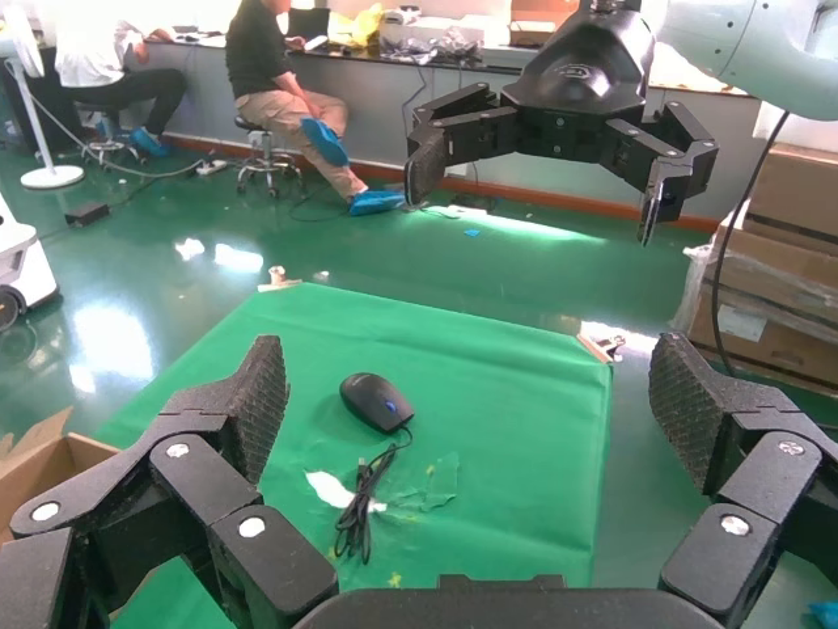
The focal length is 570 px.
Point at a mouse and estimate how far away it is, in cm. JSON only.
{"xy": [377, 400], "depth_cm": 74.1}
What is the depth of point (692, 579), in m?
0.074
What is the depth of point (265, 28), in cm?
265.5
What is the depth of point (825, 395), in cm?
194.3
